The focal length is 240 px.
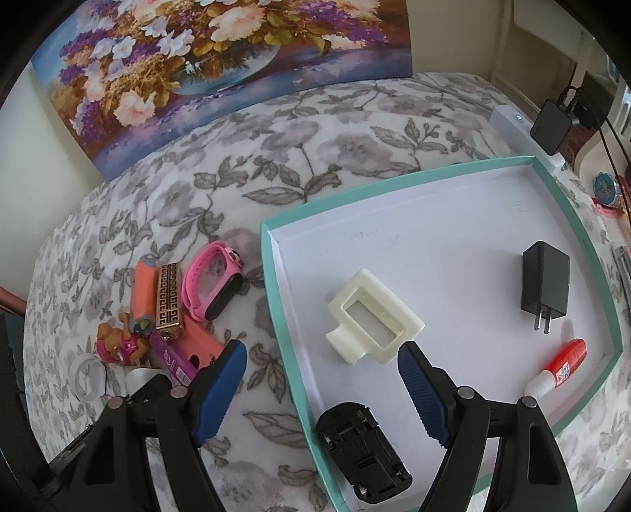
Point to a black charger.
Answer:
[546, 280]

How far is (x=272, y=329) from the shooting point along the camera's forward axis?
0.174 metres

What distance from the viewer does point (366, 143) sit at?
0.733ft

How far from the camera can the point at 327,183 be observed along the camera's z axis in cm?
21.1

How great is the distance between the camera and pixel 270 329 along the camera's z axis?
0.174 metres

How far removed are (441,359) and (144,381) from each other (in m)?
0.218

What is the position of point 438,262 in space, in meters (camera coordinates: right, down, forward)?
(0.090, -0.011, 0.168)

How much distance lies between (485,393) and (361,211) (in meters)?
0.171

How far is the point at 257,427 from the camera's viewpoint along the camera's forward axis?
149mm

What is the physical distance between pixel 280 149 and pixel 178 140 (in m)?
0.212

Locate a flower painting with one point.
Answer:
[237,51]

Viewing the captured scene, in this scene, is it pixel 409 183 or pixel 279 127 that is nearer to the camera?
pixel 409 183

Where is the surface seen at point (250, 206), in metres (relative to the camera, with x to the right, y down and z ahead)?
(-0.066, -0.067, 0.216)

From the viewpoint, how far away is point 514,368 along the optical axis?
0.425 feet

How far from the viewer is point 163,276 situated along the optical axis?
0.183m

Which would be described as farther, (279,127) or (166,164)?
(166,164)

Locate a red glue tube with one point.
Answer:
(560, 366)

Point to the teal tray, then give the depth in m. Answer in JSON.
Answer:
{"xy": [280, 316], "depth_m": 0.149}

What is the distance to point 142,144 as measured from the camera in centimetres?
28.8

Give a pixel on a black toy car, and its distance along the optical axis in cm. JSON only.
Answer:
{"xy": [363, 453], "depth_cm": 11.1}

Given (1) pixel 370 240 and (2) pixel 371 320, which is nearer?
(2) pixel 371 320

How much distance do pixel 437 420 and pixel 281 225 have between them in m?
0.157
